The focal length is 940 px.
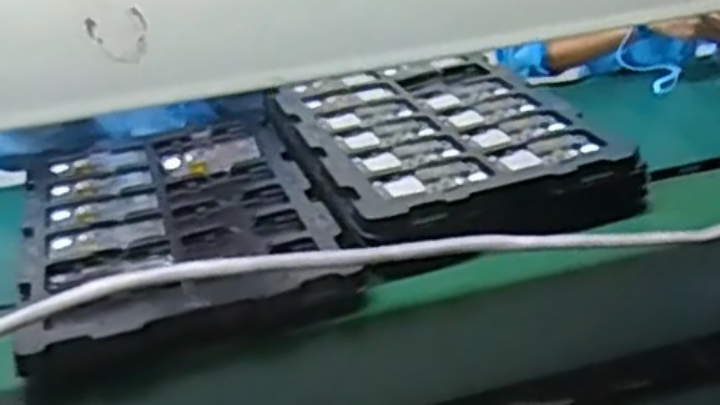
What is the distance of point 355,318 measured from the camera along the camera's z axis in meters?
0.939

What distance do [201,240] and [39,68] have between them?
81.4 cm

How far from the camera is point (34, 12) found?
24.6 centimetres

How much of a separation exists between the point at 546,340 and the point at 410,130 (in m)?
0.329

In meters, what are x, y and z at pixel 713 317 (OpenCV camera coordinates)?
(0.365, 0.118, 0.941)

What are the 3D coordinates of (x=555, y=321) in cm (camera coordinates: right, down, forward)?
(20.9, 12.8, 99.2)

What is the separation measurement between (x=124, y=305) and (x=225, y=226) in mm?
187

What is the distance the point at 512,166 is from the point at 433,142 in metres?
0.126

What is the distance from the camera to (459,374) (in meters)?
0.992

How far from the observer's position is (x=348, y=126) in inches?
47.97

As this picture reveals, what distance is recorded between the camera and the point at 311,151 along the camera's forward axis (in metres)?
1.160

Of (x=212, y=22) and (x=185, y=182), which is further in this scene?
(x=185, y=182)

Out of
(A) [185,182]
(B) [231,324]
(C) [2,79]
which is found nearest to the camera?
(C) [2,79]

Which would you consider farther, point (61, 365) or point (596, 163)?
point (596, 163)

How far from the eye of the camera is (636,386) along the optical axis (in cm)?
75.4

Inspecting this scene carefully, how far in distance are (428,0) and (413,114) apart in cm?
95.7

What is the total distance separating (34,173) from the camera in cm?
126.9

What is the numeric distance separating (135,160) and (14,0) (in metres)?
1.056

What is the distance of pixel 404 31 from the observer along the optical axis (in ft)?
0.886

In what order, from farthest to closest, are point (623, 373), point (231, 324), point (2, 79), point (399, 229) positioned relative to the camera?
point (399, 229)
point (231, 324)
point (623, 373)
point (2, 79)

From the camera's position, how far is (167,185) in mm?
1194

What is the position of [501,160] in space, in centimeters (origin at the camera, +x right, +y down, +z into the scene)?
(16.0, -4.7, 104.7)

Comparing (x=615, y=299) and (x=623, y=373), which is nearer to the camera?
(x=623, y=373)
